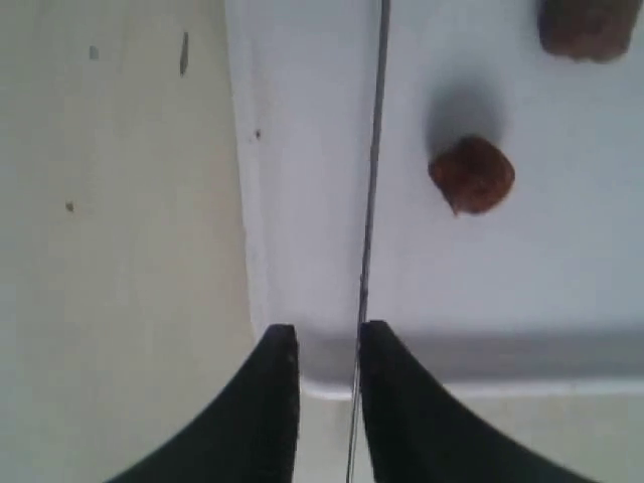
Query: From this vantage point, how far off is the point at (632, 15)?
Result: 14.7 centimetres.
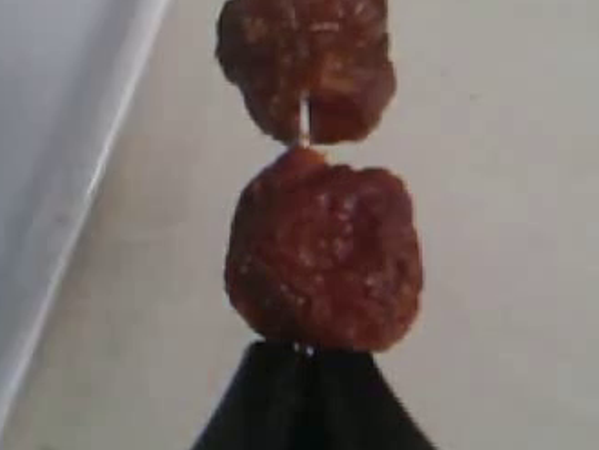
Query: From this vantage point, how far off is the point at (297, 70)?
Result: 11.3 centimetres.
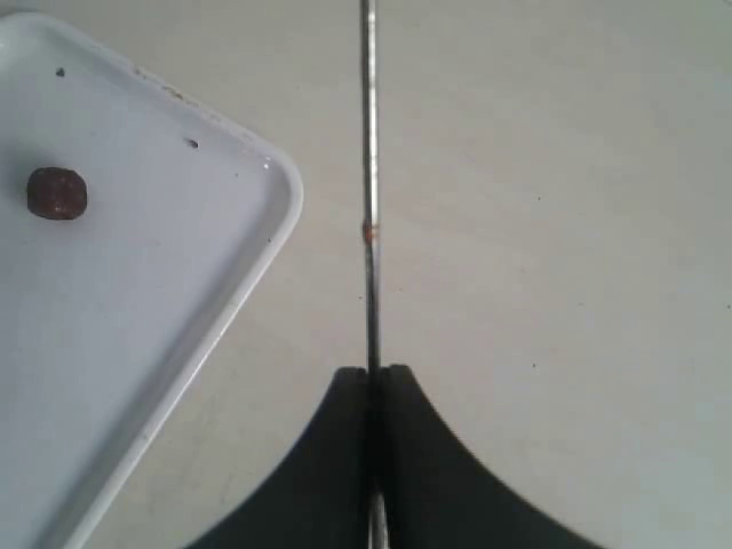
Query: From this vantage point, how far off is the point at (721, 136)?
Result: 30.2 centimetres.
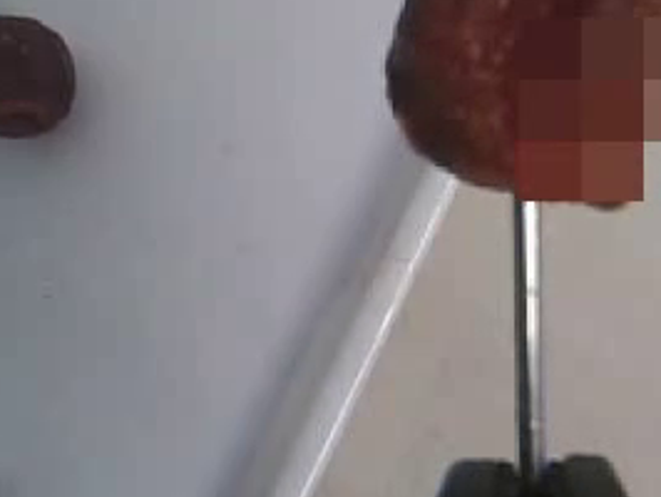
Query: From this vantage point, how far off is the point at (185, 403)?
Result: 24.8 centimetres.
